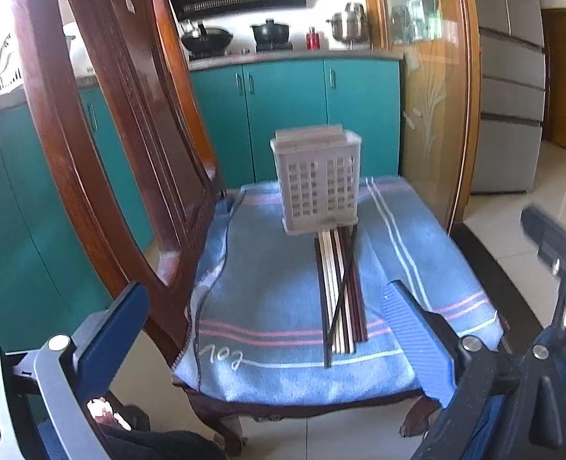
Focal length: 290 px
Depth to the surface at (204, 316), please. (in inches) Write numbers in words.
Thirteen inches

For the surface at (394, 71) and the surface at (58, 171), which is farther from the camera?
The surface at (394, 71)

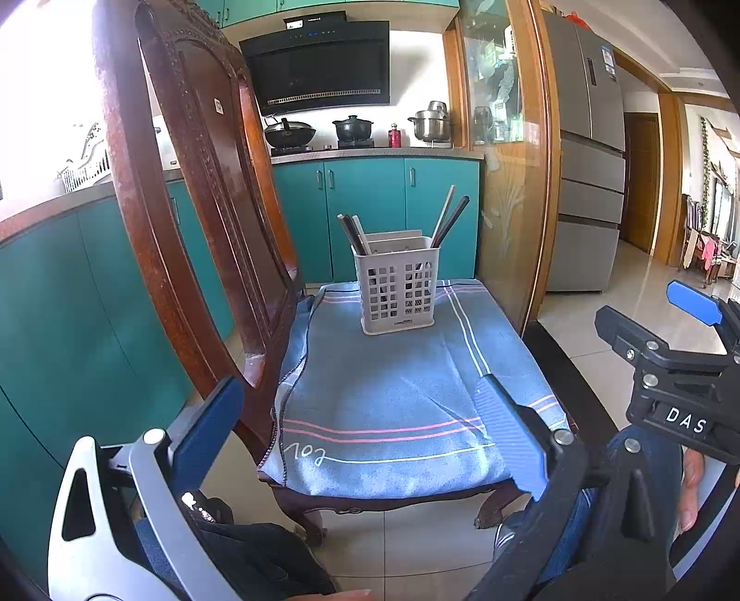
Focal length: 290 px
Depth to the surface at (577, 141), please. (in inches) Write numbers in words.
Forty-two inches

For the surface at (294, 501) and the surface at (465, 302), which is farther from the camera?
The surface at (465, 302)

